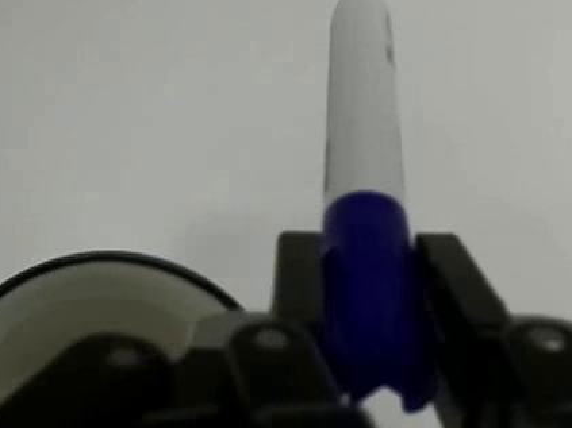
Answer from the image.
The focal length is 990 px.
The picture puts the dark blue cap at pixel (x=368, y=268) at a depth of 6.4 inches.
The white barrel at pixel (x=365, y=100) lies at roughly 8.1 inches from the camera.
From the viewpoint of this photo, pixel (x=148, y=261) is 10.1 inches away.
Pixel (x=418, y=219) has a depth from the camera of 14.6 inches.
